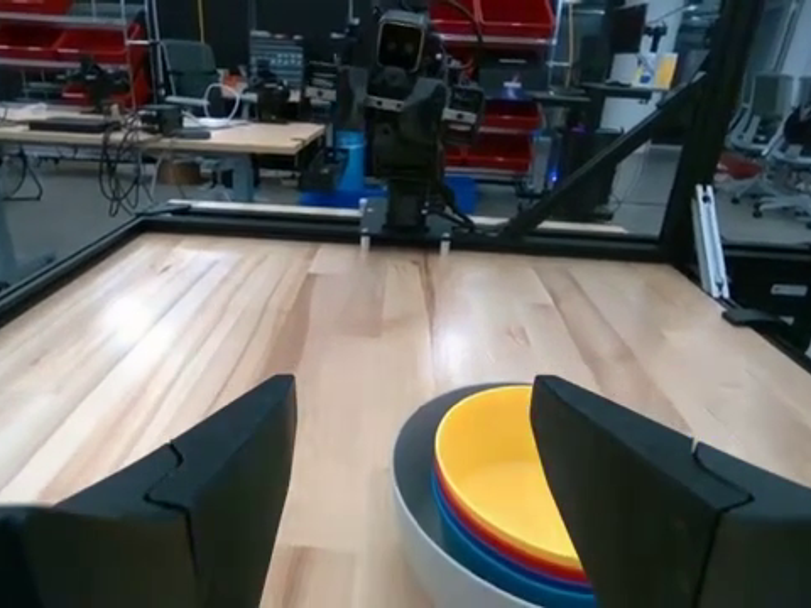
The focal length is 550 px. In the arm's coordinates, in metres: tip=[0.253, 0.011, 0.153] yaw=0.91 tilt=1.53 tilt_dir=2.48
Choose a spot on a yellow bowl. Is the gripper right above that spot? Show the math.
Yellow bowl: at (500, 482)
Going straight down, the gripper lands: below the image
Gap right in the image ≈ 0.067 m
Gap up in the image ≈ 0.134 m
Image right, in the arm's axes = (cos(yaw), sin(yaw)) = (cos(0.91), sin(0.91)) = (0.614, 0.790)
Image up, in the arm's axes = (-sin(yaw), cos(yaw)) = (-0.790, 0.614)
Move = gap right · image right + gap up · image up = 0.067 · (0.614, 0.790) + 0.134 · (-0.790, 0.614) = (-0.065, 0.135) m
Target = tip + move = (0.253, 0.011) + (-0.065, 0.135) = (0.188, 0.146) m
Distance to move = √((-0.065)² + 0.135²) = 0.150 m
Lined up (within 0.02 m)? 0.150 ≥ 0.02, so no
